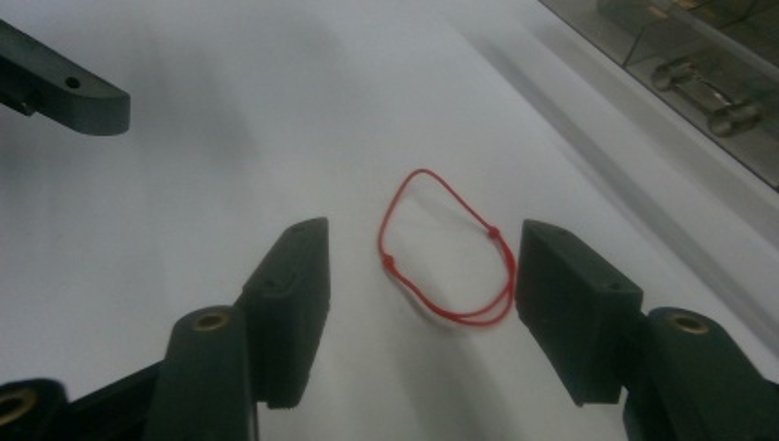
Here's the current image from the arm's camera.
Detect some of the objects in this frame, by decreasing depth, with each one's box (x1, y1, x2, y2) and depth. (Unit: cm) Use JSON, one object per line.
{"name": "red string bracelet", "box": [378, 169, 516, 327], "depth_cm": 14.6}
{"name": "clear acrylic box", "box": [542, 0, 779, 189], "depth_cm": 13.3}

